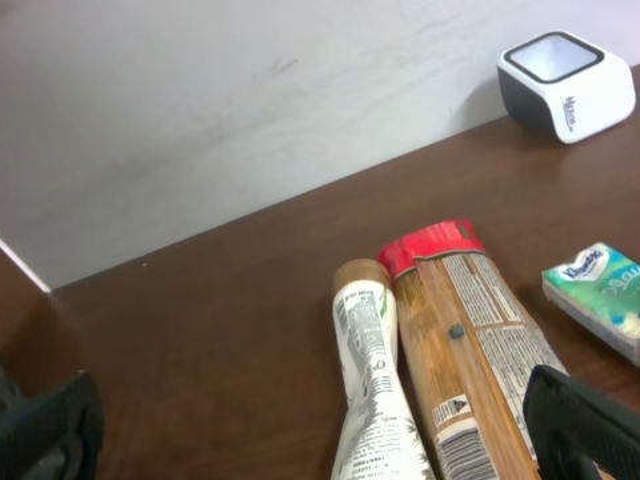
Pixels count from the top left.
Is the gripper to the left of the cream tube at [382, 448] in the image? Yes
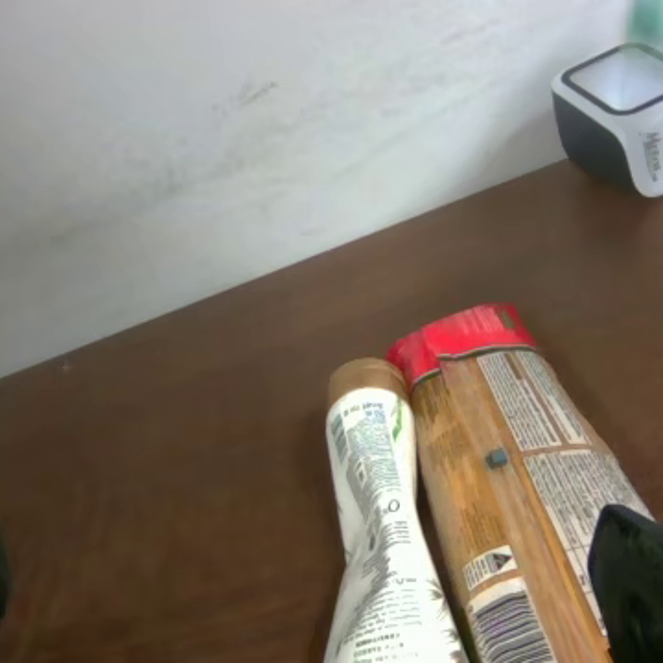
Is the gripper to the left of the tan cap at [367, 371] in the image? Yes
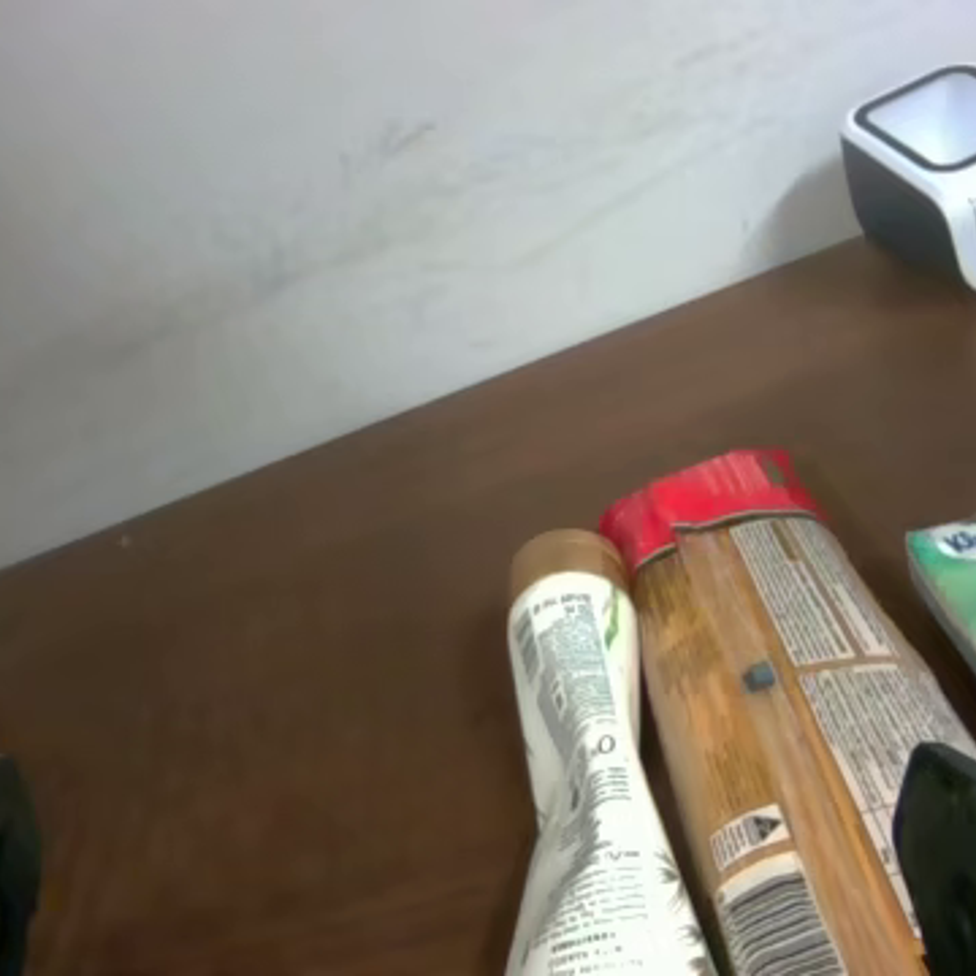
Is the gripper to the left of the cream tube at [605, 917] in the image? Yes
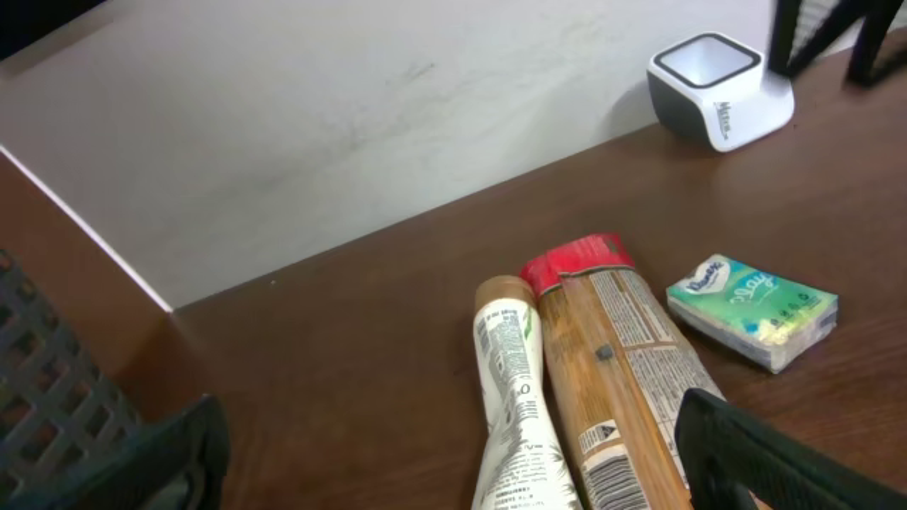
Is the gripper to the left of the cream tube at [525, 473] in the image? Yes
